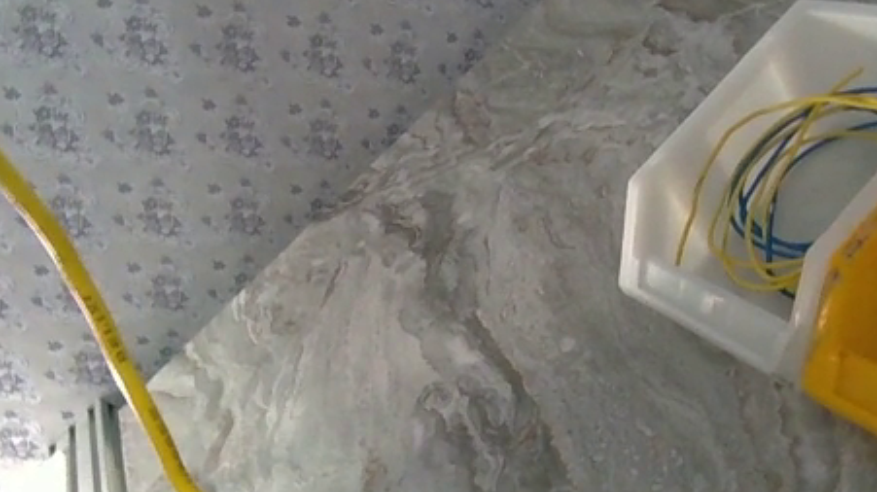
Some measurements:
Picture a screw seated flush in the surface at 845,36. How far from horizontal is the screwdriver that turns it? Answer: About 30°
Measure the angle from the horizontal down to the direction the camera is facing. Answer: About 35°
